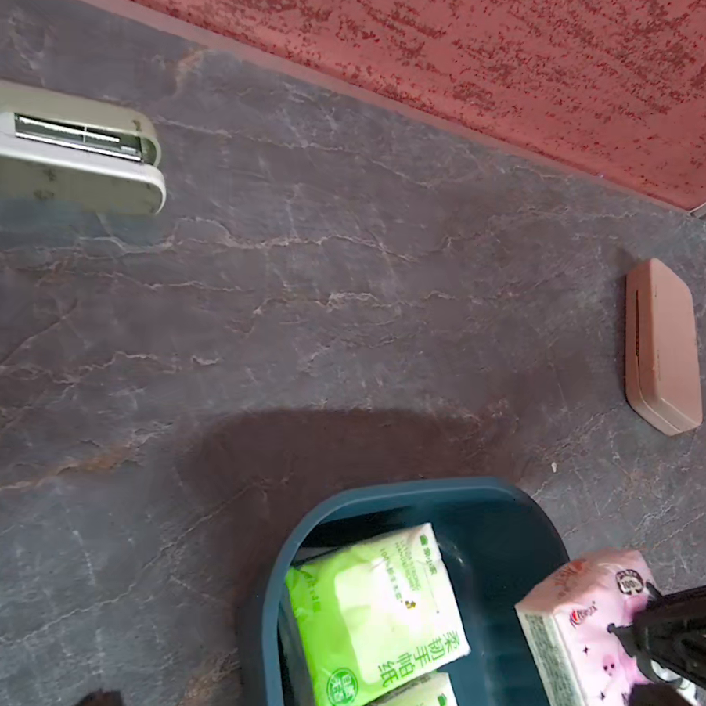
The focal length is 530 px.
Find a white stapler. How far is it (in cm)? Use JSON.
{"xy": [23, 139], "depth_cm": 22.7}
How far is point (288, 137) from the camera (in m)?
0.350
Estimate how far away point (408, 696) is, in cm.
20.7
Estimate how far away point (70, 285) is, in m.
0.244
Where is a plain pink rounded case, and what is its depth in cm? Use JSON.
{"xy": [660, 347], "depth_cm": 47.1}
